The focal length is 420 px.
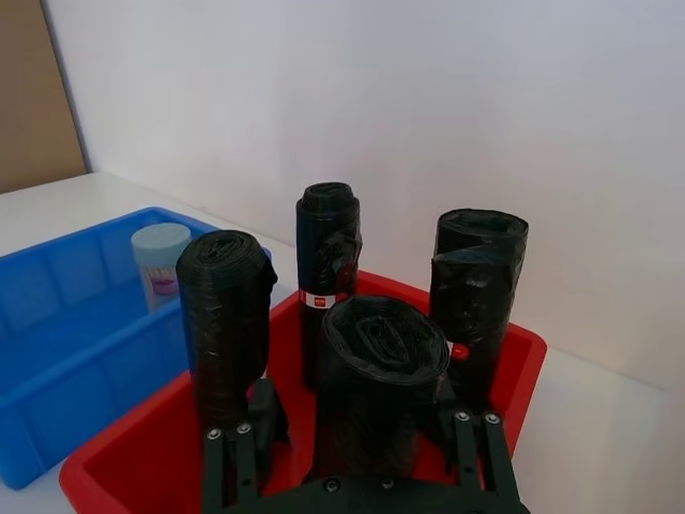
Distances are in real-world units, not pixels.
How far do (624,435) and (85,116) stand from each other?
836 millimetres

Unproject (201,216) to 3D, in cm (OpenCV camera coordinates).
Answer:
(-20.1, -5.9, 60.8)

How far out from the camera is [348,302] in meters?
0.157

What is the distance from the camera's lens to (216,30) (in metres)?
0.470

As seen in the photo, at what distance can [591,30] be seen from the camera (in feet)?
0.929

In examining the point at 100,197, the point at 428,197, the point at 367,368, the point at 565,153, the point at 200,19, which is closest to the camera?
the point at 367,368

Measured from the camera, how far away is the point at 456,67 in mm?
343

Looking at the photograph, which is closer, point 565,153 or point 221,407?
point 221,407

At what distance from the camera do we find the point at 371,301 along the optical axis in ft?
0.521

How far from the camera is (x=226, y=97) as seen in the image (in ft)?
1.647

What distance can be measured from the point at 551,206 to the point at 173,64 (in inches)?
18.64

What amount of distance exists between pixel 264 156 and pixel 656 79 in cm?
37.7

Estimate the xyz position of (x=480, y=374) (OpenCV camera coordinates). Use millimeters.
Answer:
(82, 69, 247)

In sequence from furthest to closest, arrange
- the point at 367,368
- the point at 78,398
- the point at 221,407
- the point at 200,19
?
the point at 200,19, the point at 78,398, the point at 221,407, the point at 367,368

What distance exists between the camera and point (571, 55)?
0.967ft

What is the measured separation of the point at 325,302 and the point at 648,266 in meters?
0.248

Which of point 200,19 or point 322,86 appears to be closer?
point 322,86

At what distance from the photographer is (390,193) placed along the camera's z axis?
0.426 metres

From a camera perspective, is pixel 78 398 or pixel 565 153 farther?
pixel 565 153

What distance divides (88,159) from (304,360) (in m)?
0.662

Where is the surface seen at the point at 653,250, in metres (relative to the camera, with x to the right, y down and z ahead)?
(0.233, -0.006, 0.311)

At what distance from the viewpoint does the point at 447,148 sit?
0.373 meters

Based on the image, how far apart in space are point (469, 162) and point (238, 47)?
28.7cm
